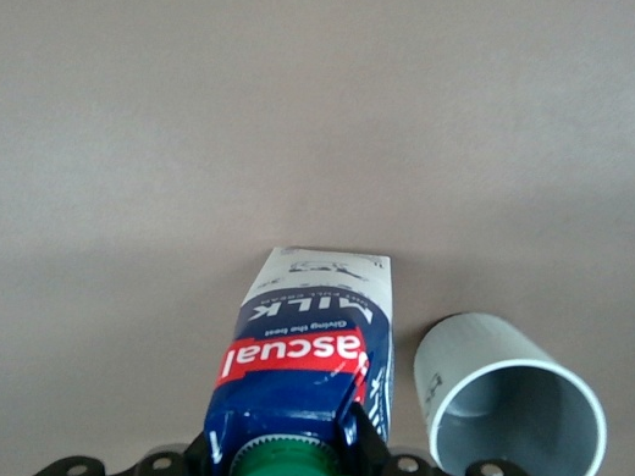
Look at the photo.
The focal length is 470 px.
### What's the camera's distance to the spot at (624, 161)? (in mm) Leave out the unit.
291

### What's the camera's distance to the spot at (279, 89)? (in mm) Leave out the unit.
306

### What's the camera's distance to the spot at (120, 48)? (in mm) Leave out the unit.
313

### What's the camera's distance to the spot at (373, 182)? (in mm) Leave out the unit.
307

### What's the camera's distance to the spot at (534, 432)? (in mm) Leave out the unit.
267

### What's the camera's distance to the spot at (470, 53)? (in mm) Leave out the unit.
293

